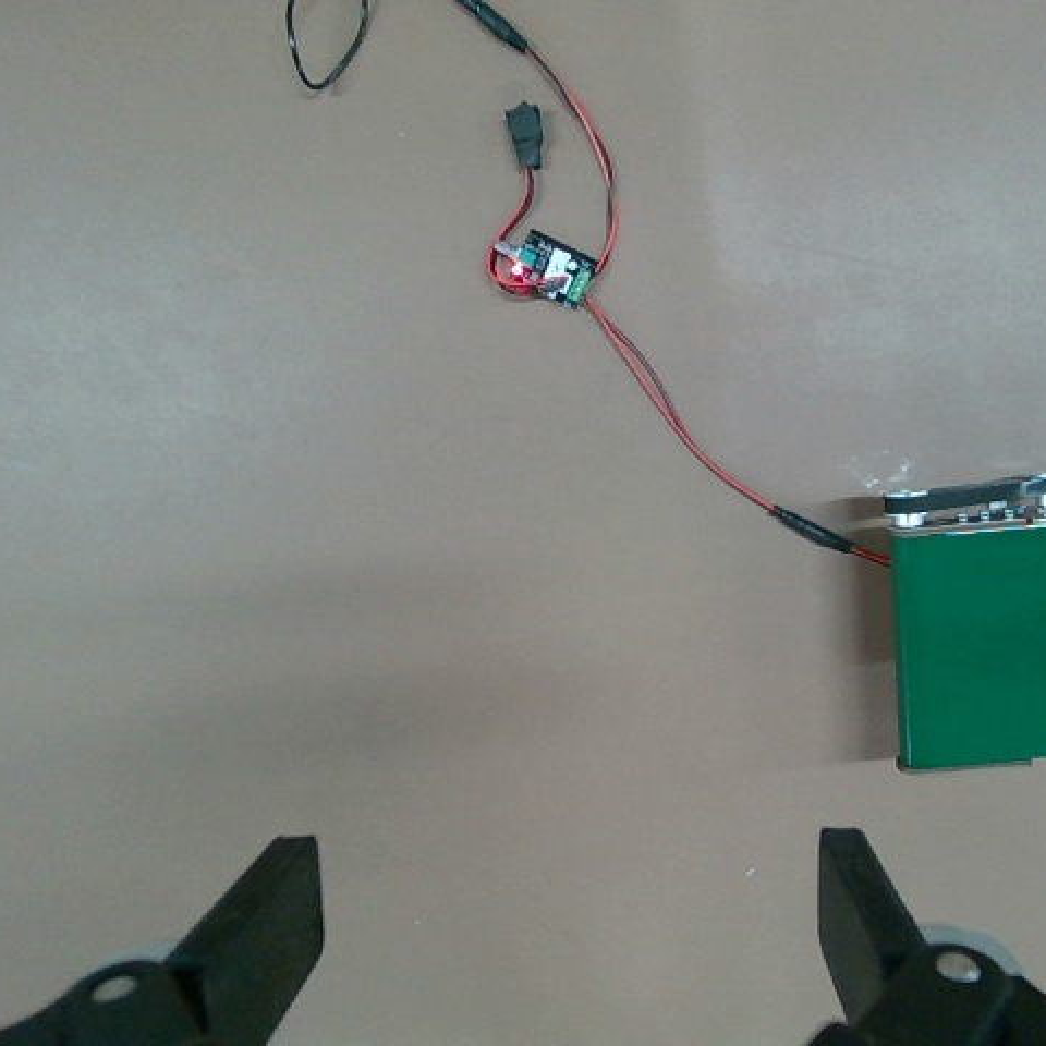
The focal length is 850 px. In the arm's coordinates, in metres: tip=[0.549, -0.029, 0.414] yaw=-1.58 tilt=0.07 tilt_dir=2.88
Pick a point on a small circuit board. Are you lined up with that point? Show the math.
Small circuit board: at (565, 271)
Spot straight below the gripper: (624, 527)
Error right in the image ≈ -0.035 m
Error up in the image ≈ 0.170 m
Image right, in the arm's axes = (cos(yaw), sin(yaw)) = (cos(-1.58), sin(-1.58)) = (-0.009, -1.000)
Image up, in the arm's axes = (-sin(yaw), cos(yaw)) = (1.000, -0.009)
Move = error right × image right + error up × image up = -0.035 × (-0.009, -1.000) + 0.170 × (1.000, -0.009) = (0.170, 0.033) m
Goal = tip + move = (0.549, -0.029) + (0.170, 0.033) = (0.719, 0.004) m
Length of the move = √(0.170² + 0.033²) = 0.173 m
Lined up (within 0.02 m)? 0.173 ≥ 0.02, so no
